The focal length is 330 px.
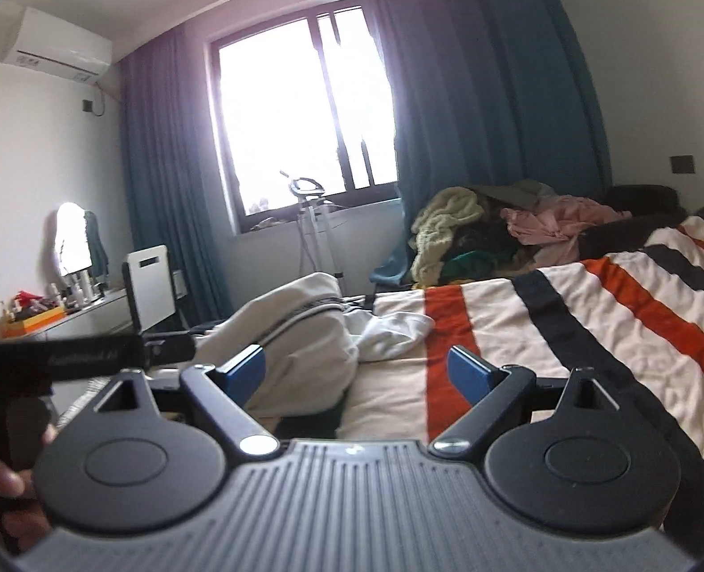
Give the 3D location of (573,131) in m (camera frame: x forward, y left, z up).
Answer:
(1.518, -1.346, 0.922)

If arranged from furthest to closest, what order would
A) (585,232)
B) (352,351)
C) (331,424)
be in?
(585,232), (352,351), (331,424)

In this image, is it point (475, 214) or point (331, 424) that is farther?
point (475, 214)

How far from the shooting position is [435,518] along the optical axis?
0.040m

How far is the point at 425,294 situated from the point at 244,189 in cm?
169.8

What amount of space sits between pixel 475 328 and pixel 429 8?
1.956 metres

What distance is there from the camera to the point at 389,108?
65.17 inches

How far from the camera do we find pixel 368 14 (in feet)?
4.958

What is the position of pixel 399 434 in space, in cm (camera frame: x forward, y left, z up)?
(36.3, -5.5, -17.6)

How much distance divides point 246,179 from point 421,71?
1.294 metres

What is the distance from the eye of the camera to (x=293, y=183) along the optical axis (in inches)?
62.12

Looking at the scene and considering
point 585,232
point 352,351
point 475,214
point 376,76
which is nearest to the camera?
point 352,351

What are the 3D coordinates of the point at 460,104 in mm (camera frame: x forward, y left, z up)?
(1583, -604, 1009)

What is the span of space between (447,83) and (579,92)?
89.3 centimetres

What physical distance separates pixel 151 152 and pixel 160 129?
172 mm

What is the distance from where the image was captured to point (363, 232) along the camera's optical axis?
6.176 feet

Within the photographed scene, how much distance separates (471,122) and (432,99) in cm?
25.5

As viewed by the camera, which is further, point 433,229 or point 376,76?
point 376,76

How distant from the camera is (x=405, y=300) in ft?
2.571

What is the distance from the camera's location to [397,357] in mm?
563

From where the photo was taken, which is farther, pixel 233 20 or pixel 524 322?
pixel 233 20

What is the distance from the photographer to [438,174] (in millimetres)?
1690

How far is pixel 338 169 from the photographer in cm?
199.3
